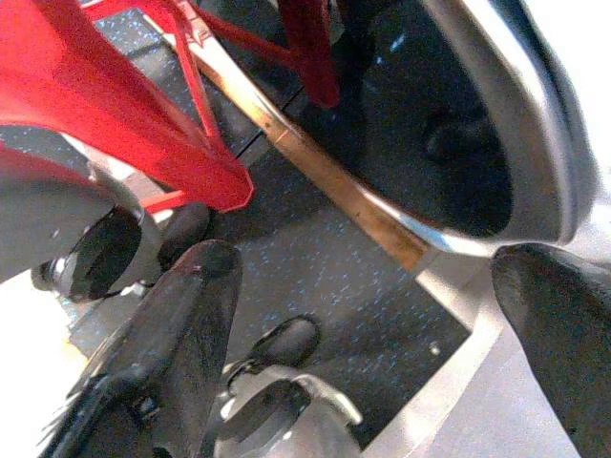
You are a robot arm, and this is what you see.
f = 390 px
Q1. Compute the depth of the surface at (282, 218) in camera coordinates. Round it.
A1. 66 centimeters

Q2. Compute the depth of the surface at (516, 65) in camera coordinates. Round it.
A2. 16 centimeters

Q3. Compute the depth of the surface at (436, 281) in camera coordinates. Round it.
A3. 78 centimeters

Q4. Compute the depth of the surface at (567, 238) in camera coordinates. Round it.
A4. 25 centimeters

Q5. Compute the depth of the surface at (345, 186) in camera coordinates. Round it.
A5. 69 centimeters

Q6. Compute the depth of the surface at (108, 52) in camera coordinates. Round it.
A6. 37 centimeters

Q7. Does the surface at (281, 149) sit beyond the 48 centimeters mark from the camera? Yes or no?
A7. yes

